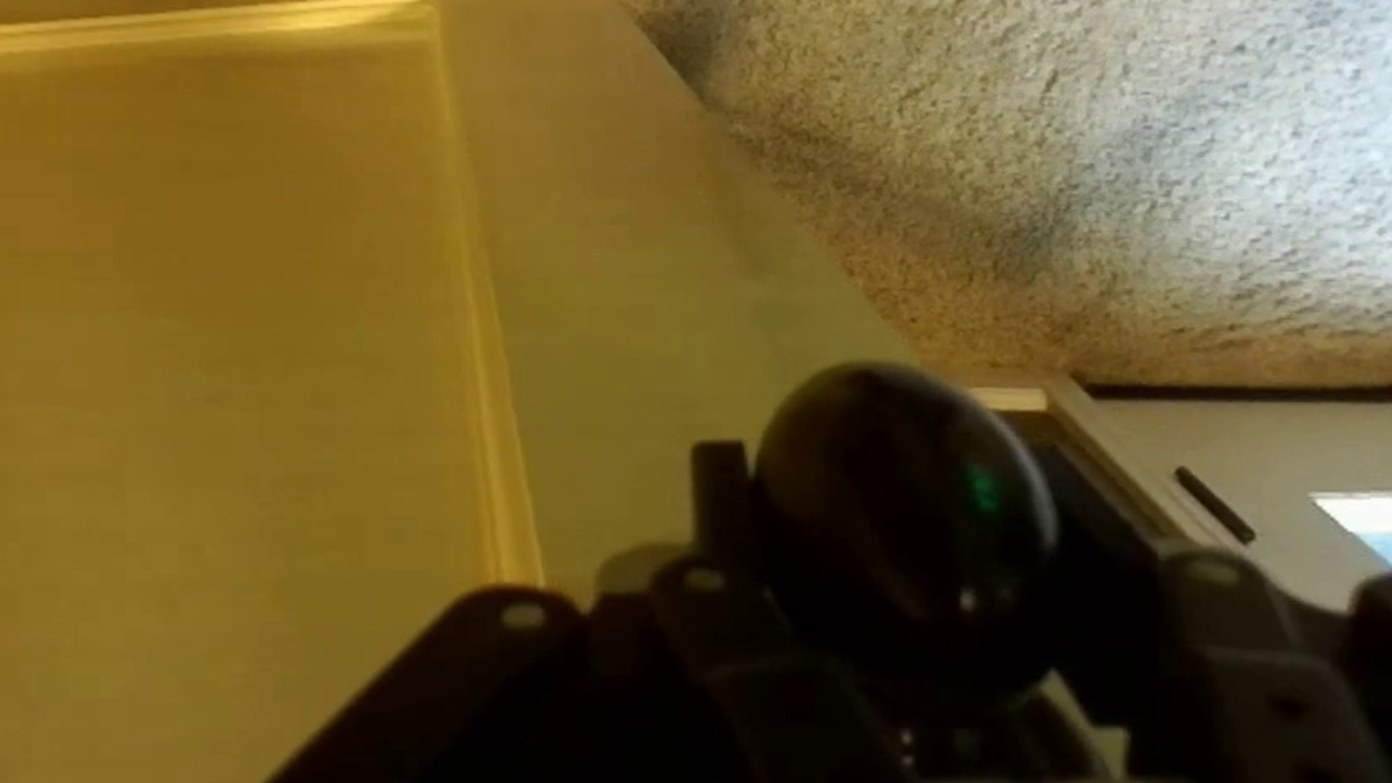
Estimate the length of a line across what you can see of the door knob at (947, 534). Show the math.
Real span ≈ 3.6 cm
Edge pixels: (755, 482), (1054, 563)
Span in pixels = √((1054 − 755)² + (563 − 482)²) = 310 px
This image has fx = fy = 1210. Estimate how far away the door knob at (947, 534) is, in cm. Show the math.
Depth = focal length × real span / span in pixels = 1210 × 3.6 / 310 = 14.1 cm
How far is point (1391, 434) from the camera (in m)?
1.206
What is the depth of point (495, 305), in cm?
31.1
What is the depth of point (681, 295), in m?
0.311
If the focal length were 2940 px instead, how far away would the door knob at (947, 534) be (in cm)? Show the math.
Depth = focal length × real span / span in pixels = 2940 × 3.6 / 310 = 34.1 cm
